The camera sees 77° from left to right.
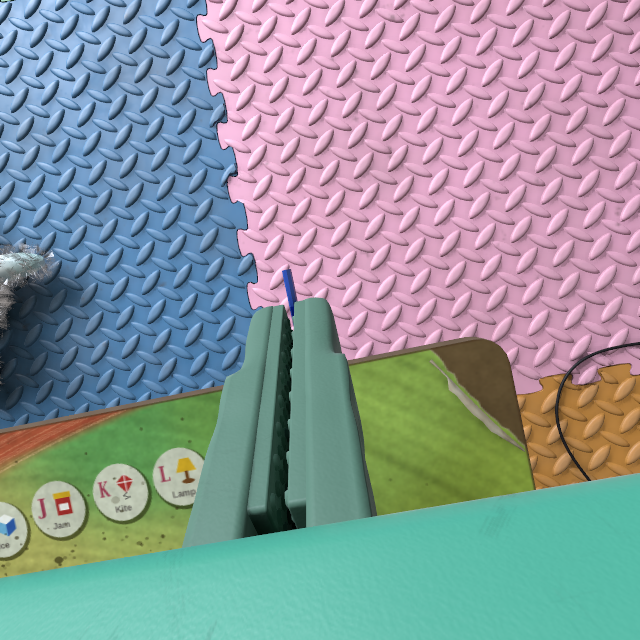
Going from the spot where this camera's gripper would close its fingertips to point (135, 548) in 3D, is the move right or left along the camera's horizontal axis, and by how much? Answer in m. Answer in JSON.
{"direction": "left", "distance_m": 0.073}

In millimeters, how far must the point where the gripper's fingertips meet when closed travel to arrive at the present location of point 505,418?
98

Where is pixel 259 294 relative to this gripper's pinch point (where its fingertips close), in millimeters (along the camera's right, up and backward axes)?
(-64, 25, -336)

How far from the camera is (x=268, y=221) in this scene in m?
0.479

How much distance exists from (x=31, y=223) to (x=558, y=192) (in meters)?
0.632

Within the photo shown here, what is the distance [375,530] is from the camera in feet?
0.147

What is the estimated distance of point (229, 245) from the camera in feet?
1.593

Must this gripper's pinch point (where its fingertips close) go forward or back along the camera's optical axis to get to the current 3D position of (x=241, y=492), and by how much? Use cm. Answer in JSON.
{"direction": "back", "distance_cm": 7.9}

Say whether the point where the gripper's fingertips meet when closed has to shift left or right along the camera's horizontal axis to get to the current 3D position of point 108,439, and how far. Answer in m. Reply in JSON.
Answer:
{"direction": "left", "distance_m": 0.085}

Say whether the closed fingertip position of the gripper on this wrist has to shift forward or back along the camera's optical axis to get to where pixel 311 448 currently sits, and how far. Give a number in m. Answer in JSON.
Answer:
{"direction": "back", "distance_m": 0.074}

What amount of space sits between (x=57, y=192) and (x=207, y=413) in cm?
47.1

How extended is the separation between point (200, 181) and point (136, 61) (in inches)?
6.59

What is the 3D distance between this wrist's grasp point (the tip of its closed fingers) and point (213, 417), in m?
0.067

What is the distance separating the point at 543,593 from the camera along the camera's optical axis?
1.43 inches

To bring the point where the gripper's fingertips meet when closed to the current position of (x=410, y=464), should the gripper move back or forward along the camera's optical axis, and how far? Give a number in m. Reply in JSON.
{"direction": "forward", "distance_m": 0.023}

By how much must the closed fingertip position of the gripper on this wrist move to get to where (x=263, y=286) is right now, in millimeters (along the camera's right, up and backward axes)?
(-60, 34, -338)

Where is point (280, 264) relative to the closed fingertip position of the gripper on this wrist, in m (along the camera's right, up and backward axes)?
(-0.039, 0.061, -0.336)

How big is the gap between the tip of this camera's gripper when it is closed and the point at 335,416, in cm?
7.3

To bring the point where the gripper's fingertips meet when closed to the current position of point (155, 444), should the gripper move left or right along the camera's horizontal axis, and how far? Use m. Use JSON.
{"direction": "left", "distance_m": 0.064}

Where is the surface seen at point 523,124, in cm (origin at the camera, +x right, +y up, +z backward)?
(23.1, 22.2, -45.8)
